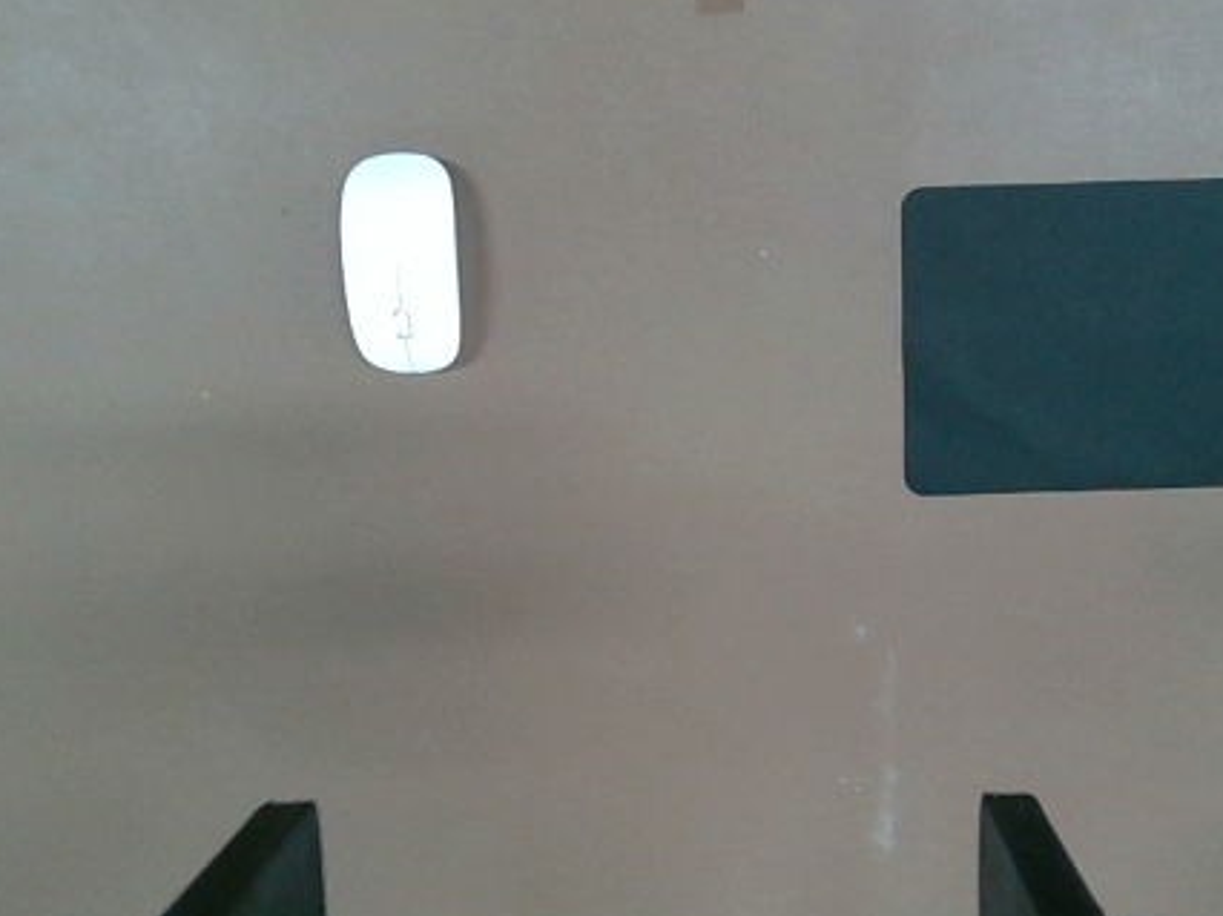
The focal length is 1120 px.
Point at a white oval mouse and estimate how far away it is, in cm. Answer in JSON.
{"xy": [403, 265], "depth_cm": 57.7}
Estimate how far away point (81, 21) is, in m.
0.562
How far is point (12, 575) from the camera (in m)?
0.617
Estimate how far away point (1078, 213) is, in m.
0.570
